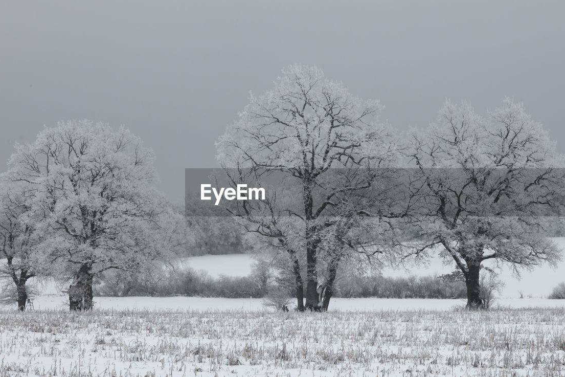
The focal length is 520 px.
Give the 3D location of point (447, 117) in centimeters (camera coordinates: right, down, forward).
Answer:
(1017, -439, 3208)

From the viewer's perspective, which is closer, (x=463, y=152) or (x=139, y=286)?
(x=463, y=152)

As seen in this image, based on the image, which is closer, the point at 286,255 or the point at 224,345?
the point at 224,345

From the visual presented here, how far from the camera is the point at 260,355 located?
8.93 meters

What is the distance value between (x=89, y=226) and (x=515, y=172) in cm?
2650

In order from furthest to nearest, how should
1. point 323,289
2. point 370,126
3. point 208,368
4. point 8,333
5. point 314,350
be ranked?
point 323,289 > point 370,126 > point 8,333 > point 314,350 > point 208,368

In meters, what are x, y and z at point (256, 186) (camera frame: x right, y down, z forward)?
(-1.42, -0.08, 28.93)

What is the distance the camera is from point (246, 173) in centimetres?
2820

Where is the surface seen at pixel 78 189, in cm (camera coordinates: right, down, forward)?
(-1294, 7, 3305)

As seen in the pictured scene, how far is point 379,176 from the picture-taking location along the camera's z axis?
28.0m

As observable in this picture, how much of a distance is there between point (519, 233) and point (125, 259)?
2331cm

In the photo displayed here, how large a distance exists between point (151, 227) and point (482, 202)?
20.9m

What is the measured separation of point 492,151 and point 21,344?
27445mm

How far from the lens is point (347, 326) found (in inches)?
565

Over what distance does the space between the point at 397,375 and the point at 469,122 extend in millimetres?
26593

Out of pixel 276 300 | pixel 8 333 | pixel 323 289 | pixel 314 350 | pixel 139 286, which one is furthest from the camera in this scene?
pixel 139 286

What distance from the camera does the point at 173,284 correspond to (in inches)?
2687

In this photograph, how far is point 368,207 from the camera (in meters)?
28.6

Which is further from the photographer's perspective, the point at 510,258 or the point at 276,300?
the point at 276,300

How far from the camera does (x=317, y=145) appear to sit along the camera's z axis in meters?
26.8

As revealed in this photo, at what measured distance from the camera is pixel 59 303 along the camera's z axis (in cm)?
5854

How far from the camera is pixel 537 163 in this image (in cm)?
2964

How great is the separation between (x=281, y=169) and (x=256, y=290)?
40366 mm
